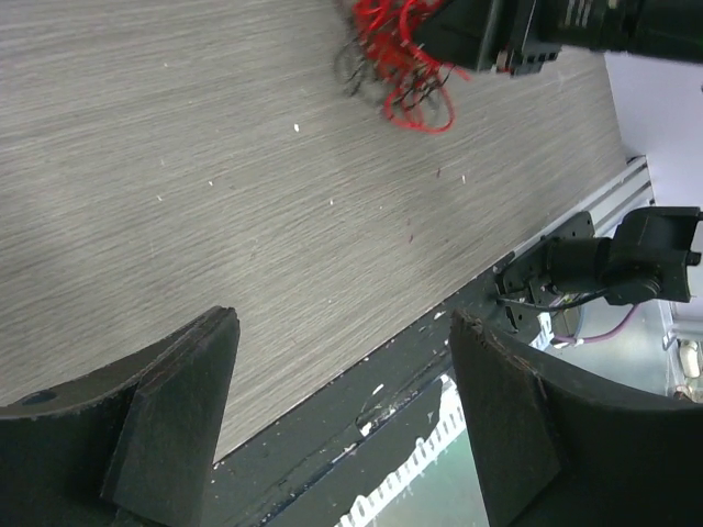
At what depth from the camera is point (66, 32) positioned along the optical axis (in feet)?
0.79

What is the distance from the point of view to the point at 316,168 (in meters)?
0.33

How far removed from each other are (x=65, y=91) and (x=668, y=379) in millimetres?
882

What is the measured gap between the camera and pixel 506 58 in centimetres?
29.0

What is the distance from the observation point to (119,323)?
256 millimetres

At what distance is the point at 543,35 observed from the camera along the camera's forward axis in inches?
10.97

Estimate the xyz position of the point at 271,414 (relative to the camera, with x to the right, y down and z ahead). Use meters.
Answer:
(-0.058, 0.107, 0.311)

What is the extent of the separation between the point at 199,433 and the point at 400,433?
298 millimetres

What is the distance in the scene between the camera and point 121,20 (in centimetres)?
25.7

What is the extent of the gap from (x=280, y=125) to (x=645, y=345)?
65.3 centimetres

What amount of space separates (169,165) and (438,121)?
0.25m

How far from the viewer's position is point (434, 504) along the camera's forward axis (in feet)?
1.32

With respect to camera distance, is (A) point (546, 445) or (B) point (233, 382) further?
(B) point (233, 382)

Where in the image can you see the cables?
(395,55)

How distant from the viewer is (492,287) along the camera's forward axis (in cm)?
45.3

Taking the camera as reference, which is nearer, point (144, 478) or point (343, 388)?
point (144, 478)

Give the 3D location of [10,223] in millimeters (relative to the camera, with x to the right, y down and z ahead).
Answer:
(-182, -23, 227)
